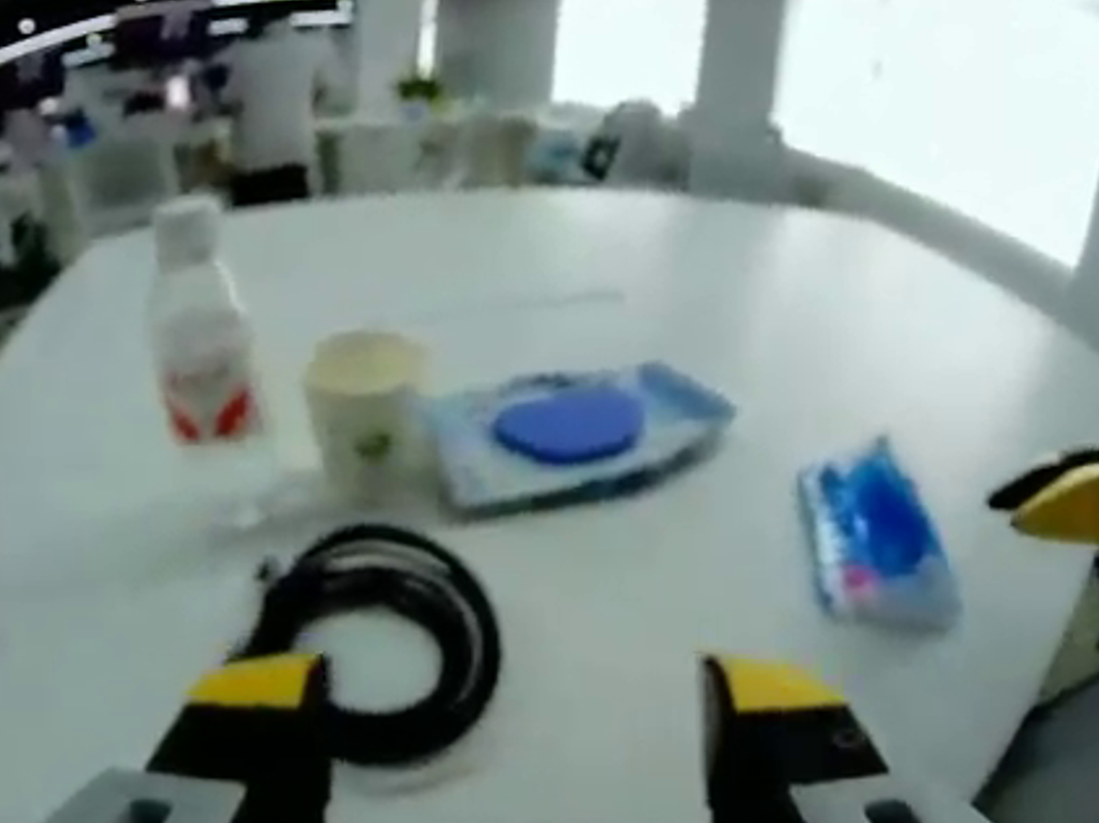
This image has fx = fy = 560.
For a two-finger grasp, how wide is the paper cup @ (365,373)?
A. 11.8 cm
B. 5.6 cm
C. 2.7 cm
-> B
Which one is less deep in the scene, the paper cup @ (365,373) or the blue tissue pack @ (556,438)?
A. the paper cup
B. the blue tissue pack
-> A
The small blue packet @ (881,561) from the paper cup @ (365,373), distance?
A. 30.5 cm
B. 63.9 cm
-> A
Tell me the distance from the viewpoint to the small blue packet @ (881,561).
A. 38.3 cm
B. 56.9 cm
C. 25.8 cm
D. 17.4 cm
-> C
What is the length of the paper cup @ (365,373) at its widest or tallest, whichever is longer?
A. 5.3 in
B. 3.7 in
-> B
